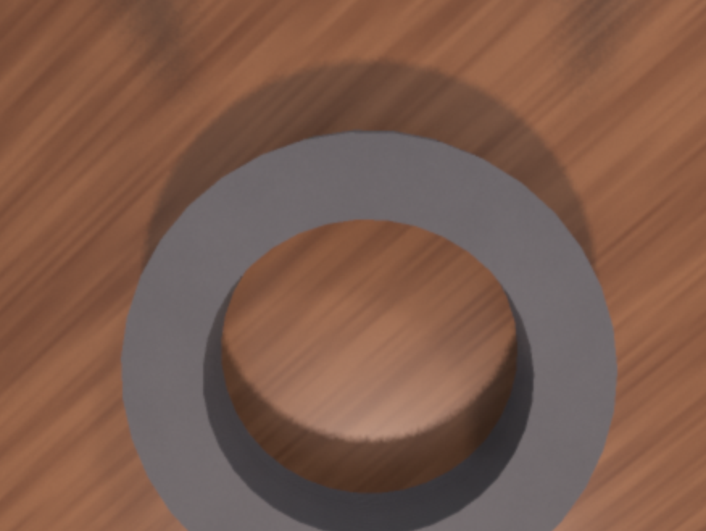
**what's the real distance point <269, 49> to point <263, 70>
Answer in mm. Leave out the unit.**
5

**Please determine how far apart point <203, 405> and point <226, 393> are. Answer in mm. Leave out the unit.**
23

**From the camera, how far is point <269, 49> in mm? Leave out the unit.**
208

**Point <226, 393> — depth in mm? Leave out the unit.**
222

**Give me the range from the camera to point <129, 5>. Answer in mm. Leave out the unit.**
207

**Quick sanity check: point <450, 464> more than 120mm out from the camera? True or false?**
True

